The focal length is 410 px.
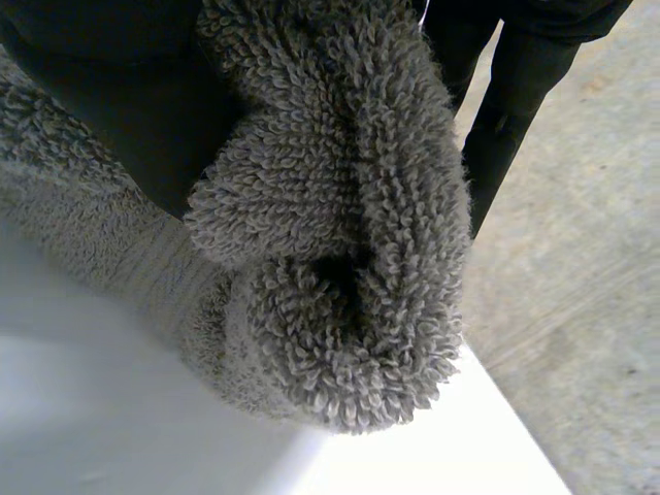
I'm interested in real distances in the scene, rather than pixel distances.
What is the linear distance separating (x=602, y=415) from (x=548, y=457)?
89mm

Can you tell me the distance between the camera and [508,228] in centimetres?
64.7

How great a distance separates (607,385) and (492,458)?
263 mm

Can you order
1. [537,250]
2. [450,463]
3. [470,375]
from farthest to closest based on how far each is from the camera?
[537,250] → [470,375] → [450,463]

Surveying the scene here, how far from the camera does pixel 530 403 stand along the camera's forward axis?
558mm

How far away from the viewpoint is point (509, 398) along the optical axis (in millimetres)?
575

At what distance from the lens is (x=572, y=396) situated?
20.96 inches

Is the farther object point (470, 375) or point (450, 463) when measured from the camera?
point (470, 375)

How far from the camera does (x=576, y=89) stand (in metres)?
0.649

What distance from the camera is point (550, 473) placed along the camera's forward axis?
489 millimetres

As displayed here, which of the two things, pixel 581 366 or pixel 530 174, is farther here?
pixel 530 174

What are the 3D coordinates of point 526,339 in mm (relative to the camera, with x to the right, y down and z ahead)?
(290, 139, 585)

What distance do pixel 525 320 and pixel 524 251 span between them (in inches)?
4.17

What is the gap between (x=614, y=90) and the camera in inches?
24.26

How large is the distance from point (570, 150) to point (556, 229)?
0.428 ft

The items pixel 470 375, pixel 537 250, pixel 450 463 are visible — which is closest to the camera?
pixel 450 463

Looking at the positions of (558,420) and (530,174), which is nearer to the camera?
(558,420)

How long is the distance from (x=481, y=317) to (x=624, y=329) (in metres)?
0.183

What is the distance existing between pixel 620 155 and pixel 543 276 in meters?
0.208

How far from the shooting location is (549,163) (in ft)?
2.100

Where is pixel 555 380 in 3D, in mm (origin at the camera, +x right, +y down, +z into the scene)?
(312, 185, 549)

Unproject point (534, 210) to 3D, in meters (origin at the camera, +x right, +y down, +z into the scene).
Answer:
(0.325, -0.052, 0.631)

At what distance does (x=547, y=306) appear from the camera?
58.3 centimetres
